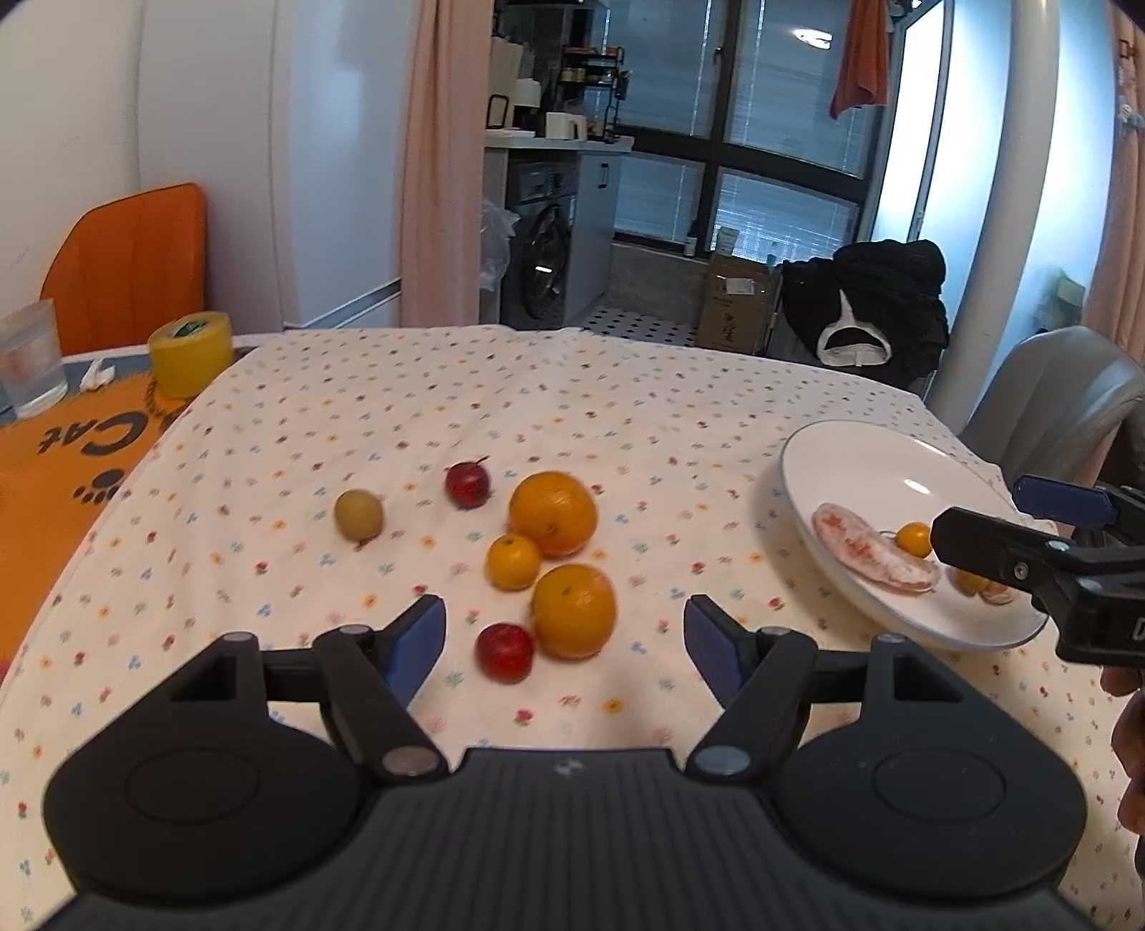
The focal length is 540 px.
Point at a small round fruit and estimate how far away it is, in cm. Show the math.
Location: (514, 557)
Edge pixels: (513, 533), (513, 591)
Apparent span = 591 - 533 = 58 px
Physical span: about 2.7 cm
Depth = focal length * physical span / apparent span = 540 * 2.7 / 58 = 25.1 cm
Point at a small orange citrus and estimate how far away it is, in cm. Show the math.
Location: (550, 505)
Edge pixels: (519, 485), (588, 539)
Apparent span = sqrt((588 - 519)^2 + (539 - 485)^2) = 88 px
Physical span: about 4.2 cm
Depth = focal length * physical span / apparent span = 540 * 4.2 / 88 = 25.8 cm
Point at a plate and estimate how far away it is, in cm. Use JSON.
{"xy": [872, 470], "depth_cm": 33.7}
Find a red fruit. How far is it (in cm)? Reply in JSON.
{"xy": [502, 644], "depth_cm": 20.3}
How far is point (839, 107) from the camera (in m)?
1.553
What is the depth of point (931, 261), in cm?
101.1
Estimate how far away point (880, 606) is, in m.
0.212
